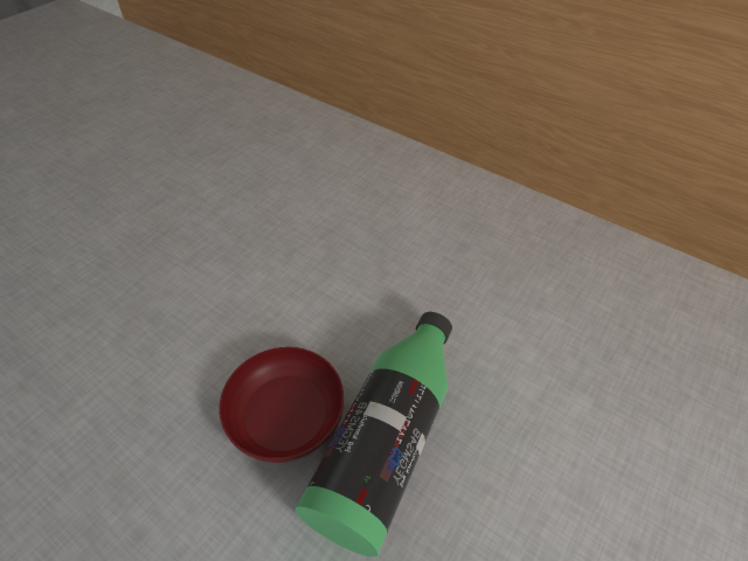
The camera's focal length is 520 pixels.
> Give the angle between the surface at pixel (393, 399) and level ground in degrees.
1°
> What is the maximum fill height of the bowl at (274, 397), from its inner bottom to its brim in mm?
23 mm
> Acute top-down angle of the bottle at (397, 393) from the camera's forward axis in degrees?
24°
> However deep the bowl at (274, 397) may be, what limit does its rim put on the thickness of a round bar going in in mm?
98 mm
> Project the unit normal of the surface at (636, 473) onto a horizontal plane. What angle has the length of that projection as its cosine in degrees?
90°
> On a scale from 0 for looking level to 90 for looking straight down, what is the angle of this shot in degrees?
50°
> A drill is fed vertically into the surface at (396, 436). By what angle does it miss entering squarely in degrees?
27°
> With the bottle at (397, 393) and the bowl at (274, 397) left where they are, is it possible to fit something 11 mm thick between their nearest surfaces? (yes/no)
No
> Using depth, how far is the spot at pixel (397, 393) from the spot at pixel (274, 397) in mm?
121 mm
